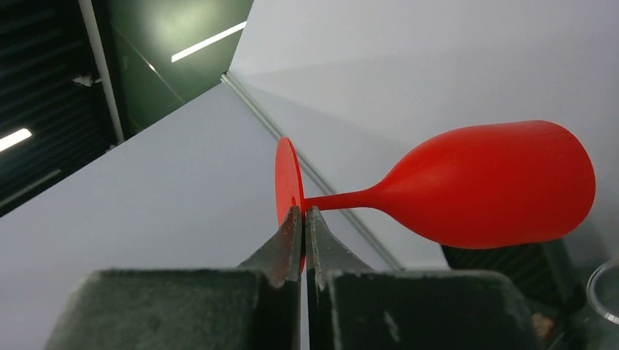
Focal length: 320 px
> Check which of the spot at (587, 224) and the spot at (198, 222) is farther from the camera.
spot at (198, 222)
> Would the spot at (327, 167) be more than 2.5 meters from the camera in this shot? (yes/no)
no
> Need depth of the spot at (362, 181) from the camera. Report lengths in meters. Just the number.
0.986
> I'm wondering how far the spot at (85, 144) is from the spot at (198, 222). Report lengths in meters. Just the number.
2.320
> Can you tell how far the spot at (55, 305) is from the camera? Report lengths in meters. Just the number.
0.740
> does the camera sit more than 0.15 meters from the spot at (332, 249)
(yes/no)
no
